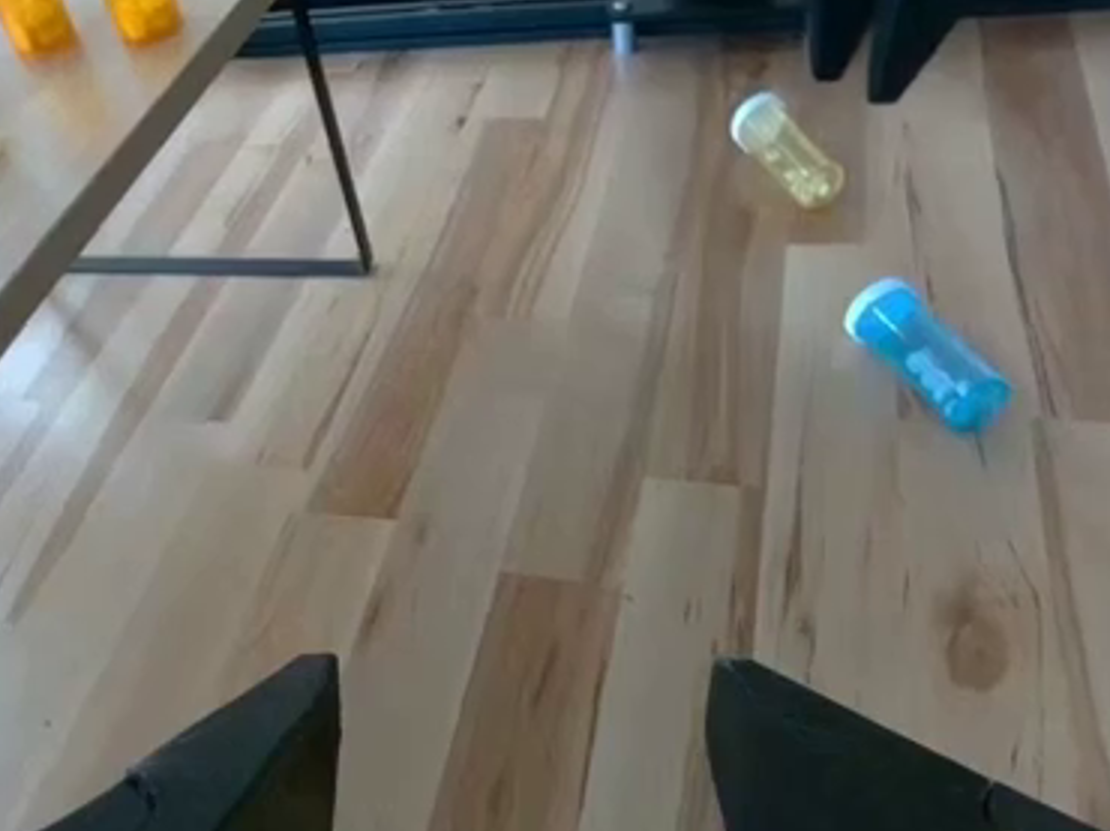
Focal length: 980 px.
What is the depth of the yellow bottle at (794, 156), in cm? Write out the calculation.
Real span: about 6.4 cm
Edge pixels: (741, 104), (835, 197)
Span in the image = sqrt((835 - 741)^2 + (197 - 104)^2) = 132 px
Distance = focal length * real span / span in the image = 980 * 6.4 / 132 = 47.5 cm
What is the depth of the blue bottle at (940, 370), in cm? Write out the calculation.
Real span: about 6.8 cm
Edge pixels: (862, 292), (991, 421)
Span in the image = sqrt((991 - 862)^2 + (421 - 292)^2) = 182 px
Distance = focal length * real span / span in the image = 980 * 6.8 / 182 = 36.6 cm
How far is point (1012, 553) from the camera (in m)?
0.317
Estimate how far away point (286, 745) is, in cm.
8.1
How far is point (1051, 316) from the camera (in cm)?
37.8
